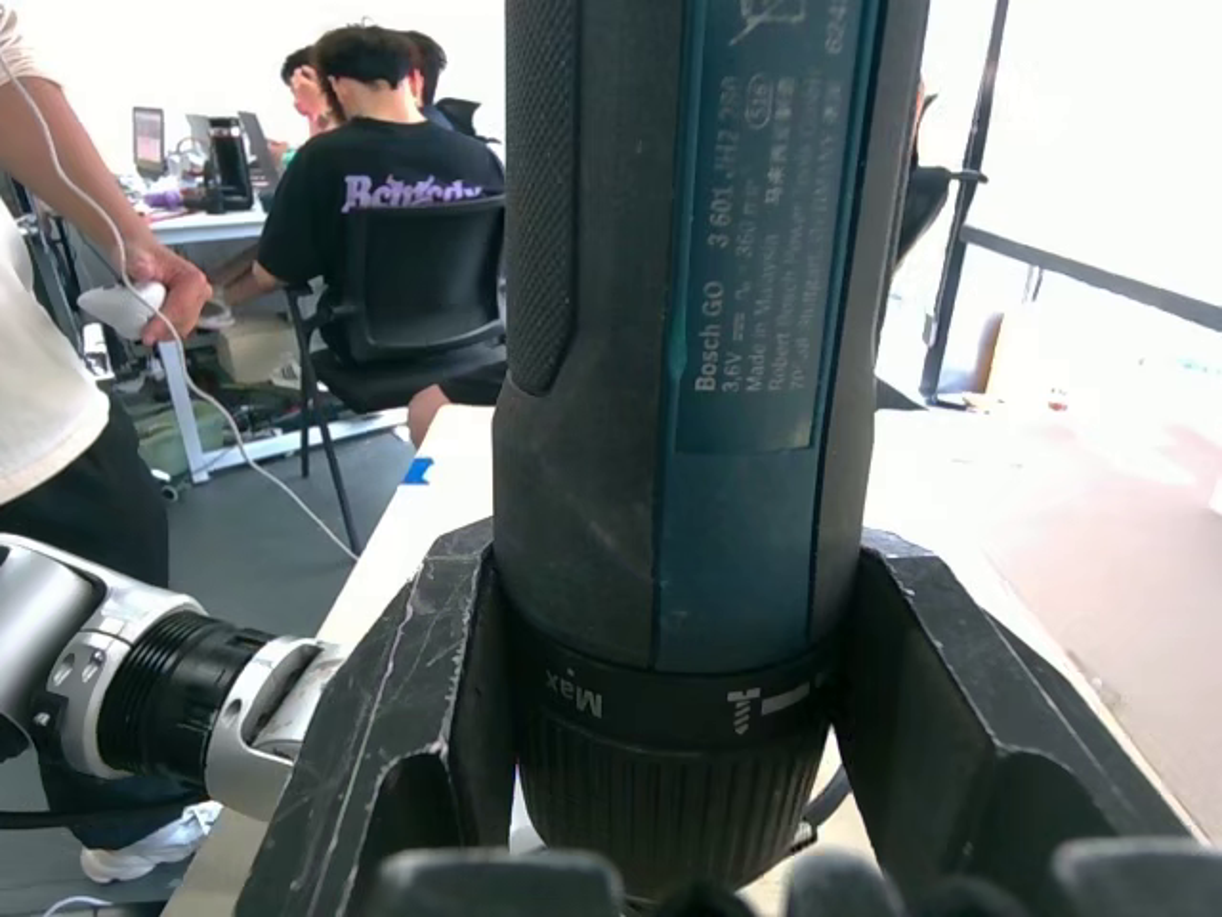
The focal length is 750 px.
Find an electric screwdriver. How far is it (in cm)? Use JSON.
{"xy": [707, 153], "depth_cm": 5.6}
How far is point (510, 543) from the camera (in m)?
0.074
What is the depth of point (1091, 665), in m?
0.381
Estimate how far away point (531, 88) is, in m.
0.061
